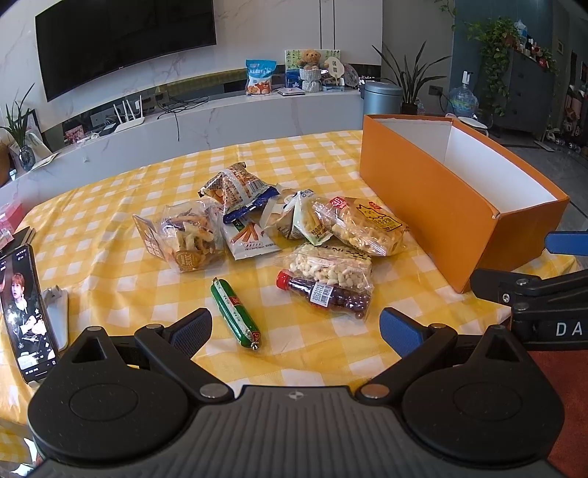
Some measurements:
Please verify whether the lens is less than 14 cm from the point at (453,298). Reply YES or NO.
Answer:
NO
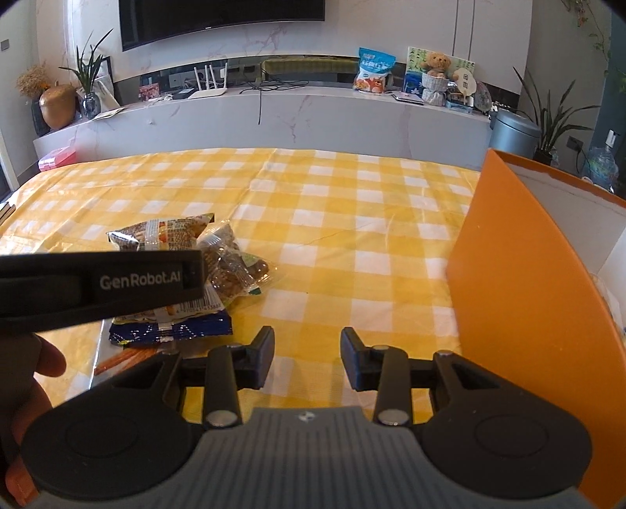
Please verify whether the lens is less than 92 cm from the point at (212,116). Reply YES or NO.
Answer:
NO
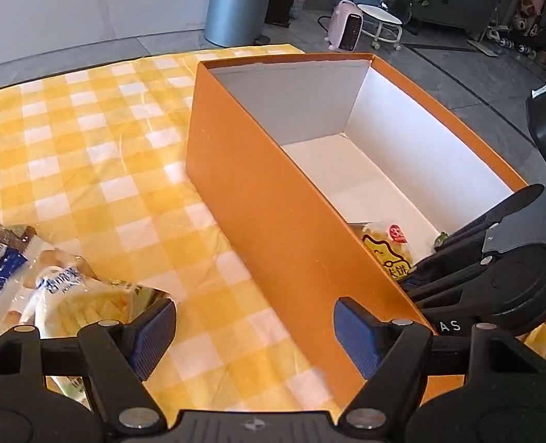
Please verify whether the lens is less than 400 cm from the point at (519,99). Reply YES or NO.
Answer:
YES
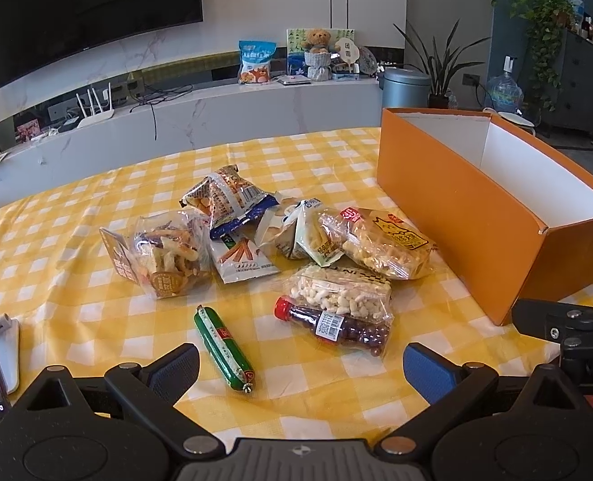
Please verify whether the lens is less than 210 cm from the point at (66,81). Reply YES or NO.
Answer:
YES
